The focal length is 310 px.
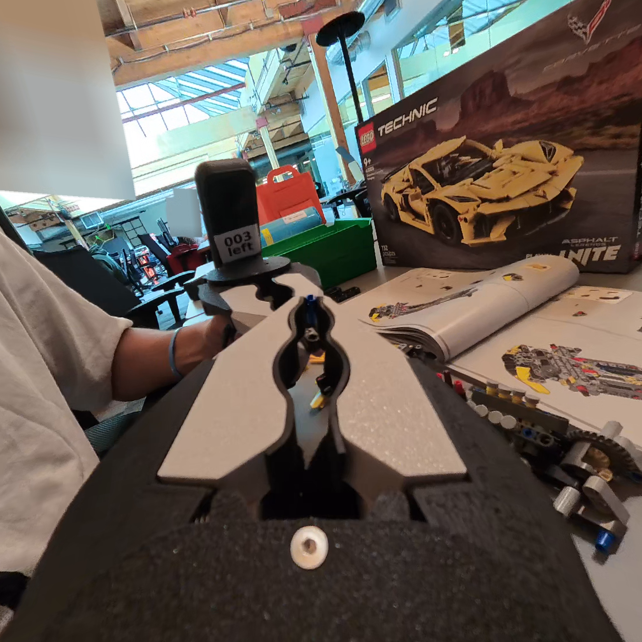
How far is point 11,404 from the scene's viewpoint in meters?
0.251

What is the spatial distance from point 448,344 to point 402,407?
239 millimetres

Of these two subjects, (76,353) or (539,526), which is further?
(76,353)

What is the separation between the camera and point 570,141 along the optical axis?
0.340 meters

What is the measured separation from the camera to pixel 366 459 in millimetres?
66

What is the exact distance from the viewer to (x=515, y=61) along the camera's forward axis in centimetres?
35.0

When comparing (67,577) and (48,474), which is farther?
(48,474)

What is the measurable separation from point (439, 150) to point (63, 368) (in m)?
0.564

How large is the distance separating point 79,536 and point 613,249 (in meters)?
0.478

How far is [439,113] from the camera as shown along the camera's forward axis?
0.438 m

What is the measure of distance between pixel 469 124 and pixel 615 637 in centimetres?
49.5

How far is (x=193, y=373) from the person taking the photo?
8.9 cm

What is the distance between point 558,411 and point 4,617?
0.374m

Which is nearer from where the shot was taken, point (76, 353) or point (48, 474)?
point (48, 474)

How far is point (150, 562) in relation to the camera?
4.6cm

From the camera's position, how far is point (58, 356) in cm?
35.0

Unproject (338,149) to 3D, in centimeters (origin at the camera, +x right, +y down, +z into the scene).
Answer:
(19.6, -192.9, 362.9)

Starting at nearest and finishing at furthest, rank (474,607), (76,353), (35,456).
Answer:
1. (474,607)
2. (35,456)
3. (76,353)

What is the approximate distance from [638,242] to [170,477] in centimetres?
47.9

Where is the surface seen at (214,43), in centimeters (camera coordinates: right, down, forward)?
(-146.3, -377.2, 439.0)

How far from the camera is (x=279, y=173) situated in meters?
1.483

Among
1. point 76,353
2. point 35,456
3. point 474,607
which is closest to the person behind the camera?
point 474,607

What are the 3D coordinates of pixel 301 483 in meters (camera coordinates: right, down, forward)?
(-0.014, 0.117, 0.220)
